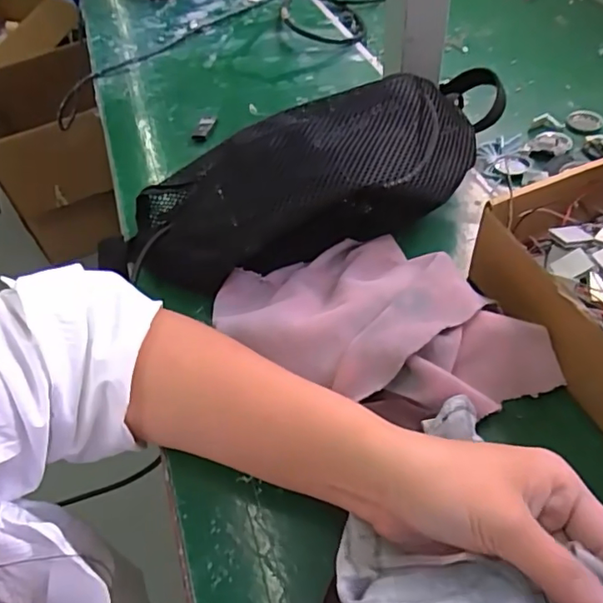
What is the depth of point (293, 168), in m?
0.38
